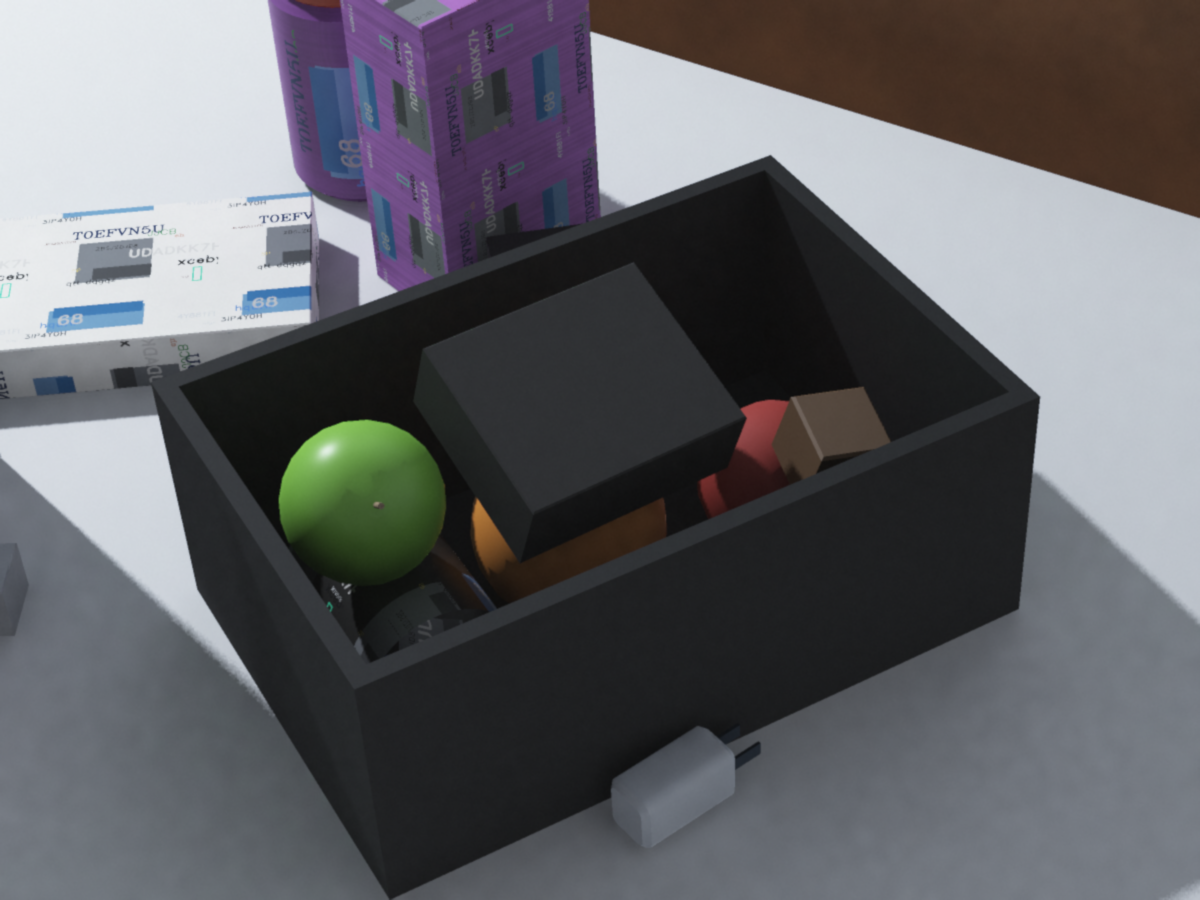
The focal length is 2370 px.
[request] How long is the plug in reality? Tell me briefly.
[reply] Somewhere around 2.1 in.
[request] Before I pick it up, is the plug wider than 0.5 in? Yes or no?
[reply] yes
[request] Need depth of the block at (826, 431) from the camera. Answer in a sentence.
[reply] Its depth is about 38.2 in.
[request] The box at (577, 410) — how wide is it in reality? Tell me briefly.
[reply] Just about 4.3 in.
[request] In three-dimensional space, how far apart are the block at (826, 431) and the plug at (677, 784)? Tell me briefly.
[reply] Around 6.2 in, point to point.
